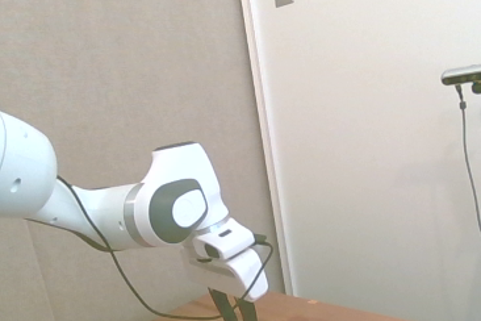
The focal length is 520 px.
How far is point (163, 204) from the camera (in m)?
0.698
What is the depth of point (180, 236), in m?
0.723
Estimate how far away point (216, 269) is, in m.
0.848
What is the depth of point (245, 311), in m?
0.857
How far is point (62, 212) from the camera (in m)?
0.691
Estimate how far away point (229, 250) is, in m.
0.774
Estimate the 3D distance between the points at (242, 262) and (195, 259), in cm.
14.4
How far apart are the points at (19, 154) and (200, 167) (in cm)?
29.2
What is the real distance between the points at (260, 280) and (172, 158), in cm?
22.4
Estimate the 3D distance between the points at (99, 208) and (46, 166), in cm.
20.0
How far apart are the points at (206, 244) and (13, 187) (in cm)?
31.3
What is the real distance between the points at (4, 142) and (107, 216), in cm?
23.5
